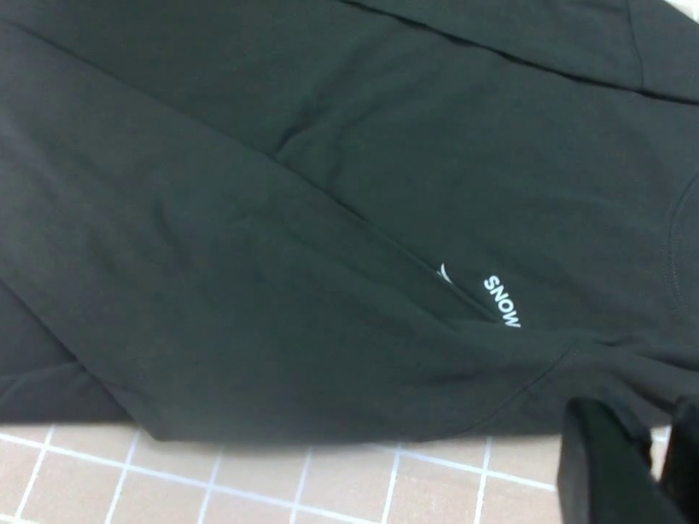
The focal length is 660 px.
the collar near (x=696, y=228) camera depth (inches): 15
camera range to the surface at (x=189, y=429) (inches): 15
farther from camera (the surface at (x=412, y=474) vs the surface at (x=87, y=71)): surface at (x=87, y=71)
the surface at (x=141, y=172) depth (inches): 18
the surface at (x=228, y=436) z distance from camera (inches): 15
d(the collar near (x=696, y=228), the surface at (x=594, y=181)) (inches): 3
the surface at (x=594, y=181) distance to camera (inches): 16
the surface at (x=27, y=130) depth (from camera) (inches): 18
